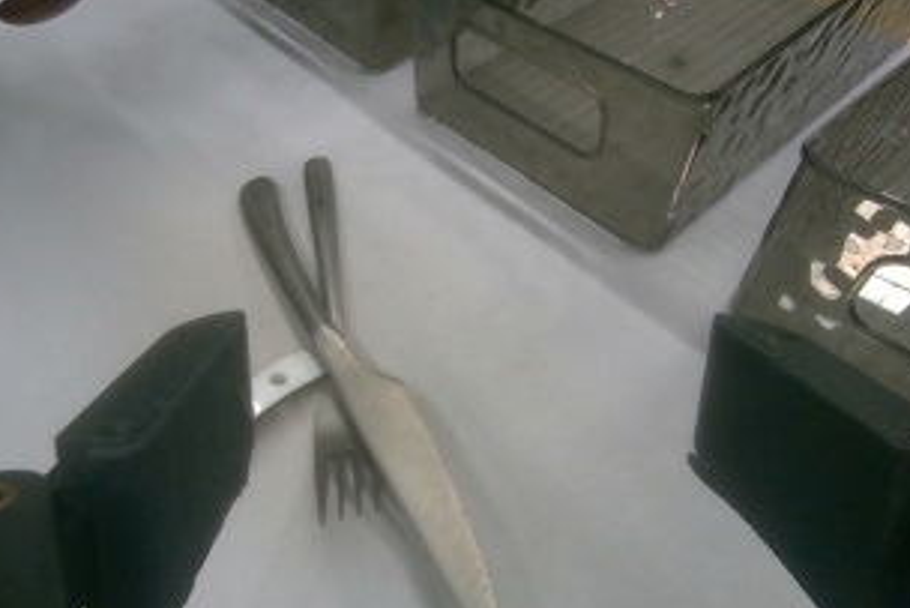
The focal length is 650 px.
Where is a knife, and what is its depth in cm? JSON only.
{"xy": [378, 402], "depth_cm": 21.9}
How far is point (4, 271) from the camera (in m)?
0.284
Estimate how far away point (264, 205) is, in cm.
29.8
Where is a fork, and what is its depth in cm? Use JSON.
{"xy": [348, 471], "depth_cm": 21.7}
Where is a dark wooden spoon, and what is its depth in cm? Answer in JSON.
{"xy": [34, 4], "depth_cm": 32.3}
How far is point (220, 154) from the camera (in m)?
0.326
